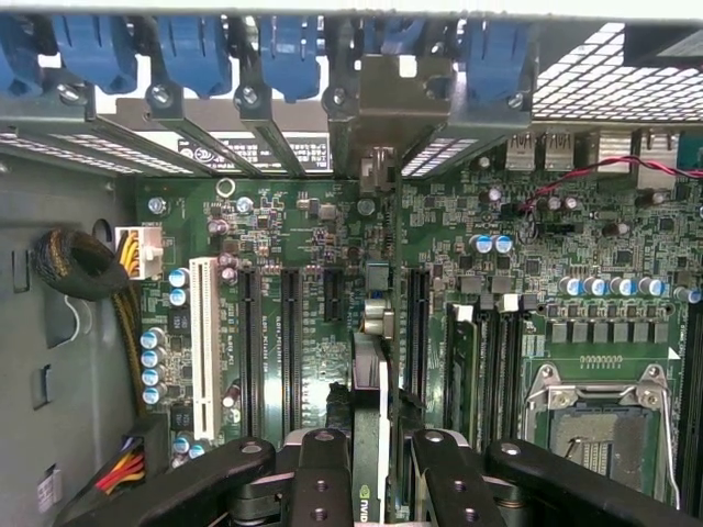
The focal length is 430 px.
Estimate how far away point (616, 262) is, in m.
0.214
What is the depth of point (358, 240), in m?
0.211
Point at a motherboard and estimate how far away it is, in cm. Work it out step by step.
Pixel: (535, 328)
Edges: (143, 298), (690, 337)
Apparent span = sqrt((690 - 143)^2 + (337 - 298)^2) = 548 px
Actual span ≈ 27.6 cm
Depth = focal length * actual span / apparent span = 430 * 27.6 / 548 = 21.7 cm
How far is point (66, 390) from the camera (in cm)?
16.7
